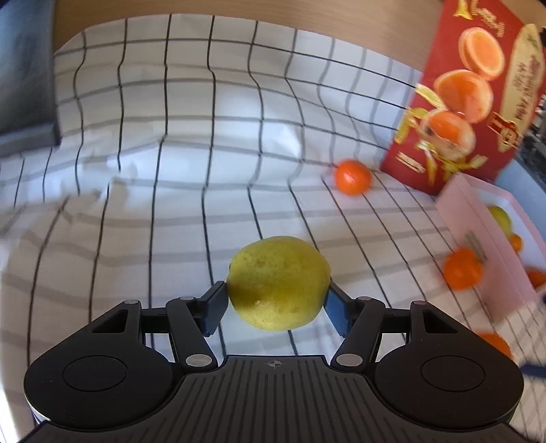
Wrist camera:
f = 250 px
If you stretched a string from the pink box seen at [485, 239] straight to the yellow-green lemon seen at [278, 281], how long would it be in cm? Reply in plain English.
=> The distance of the pink box seen at [485, 239] from the yellow-green lemon seen at [278, 281] is about 27.5 cm.
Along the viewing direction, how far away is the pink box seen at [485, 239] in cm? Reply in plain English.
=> The depth at the pink box seen at [485, 239] is 22.9 cm.
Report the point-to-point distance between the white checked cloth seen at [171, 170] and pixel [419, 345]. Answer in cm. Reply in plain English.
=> Going straight from the white checked cloth seen at [171, 170] to pixel [419, 345] covers 21.8 cm.
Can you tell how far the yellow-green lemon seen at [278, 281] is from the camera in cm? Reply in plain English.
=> Along the camera's viewing axis, the yellow-green lemon seen at [278, 281] is 12.1 cm out.
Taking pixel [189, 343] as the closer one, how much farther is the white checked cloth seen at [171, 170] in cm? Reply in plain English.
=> Taking pixel [189, 343] as the reference, the white checked cloth seen at [171, 170] is farther away by 14.3 cm.
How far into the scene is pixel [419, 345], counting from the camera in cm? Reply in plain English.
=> Pixel [419, 345] has a depth from the camera of 6.1 cm.
